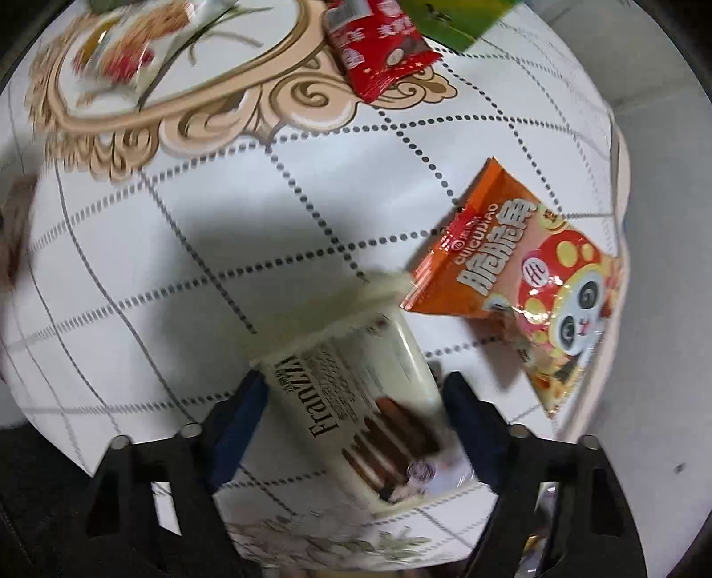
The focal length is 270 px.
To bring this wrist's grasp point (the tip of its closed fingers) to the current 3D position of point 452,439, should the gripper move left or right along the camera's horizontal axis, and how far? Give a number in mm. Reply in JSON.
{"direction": "right", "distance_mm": 42}

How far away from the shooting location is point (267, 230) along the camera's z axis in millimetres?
119

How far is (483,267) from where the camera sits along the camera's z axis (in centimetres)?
10.9

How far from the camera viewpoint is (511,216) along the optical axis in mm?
106

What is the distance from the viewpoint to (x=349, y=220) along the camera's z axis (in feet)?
0.397

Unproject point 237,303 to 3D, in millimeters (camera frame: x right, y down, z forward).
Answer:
(-55, 1, 122)

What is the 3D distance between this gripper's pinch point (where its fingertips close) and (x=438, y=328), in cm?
4.7

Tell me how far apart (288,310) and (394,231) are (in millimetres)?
61

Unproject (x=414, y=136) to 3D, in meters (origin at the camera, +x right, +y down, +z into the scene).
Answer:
(0.030, -0.081, 0.115)

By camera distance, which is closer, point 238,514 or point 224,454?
point 224,454

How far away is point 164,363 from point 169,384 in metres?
0.012

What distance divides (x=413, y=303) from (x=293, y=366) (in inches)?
2.31

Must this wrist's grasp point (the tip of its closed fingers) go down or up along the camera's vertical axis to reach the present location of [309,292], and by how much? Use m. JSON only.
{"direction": "up", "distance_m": 0.041}

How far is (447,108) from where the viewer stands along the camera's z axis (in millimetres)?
112

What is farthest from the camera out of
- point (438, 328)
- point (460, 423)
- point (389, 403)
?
point (438, 328)

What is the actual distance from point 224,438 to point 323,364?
51mm

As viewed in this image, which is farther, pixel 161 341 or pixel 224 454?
pixel 161 341

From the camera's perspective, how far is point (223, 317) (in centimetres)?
12.2

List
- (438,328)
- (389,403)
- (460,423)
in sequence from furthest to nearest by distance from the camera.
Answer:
(438,328) → (389,403) → (460,423)

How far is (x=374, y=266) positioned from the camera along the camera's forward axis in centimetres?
12.6

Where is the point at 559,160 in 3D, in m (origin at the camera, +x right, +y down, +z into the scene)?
(0.129, -0.089, 0.119)

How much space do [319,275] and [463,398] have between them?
0.264ft

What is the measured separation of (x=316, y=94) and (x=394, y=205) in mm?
71

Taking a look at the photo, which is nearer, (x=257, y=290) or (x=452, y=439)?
(x=452, y=439)

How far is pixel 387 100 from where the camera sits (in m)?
0.112

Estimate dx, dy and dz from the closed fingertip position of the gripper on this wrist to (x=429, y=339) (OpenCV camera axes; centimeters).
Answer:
(3.7, -1.8, 0.3)

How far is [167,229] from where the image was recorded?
0.367 feet
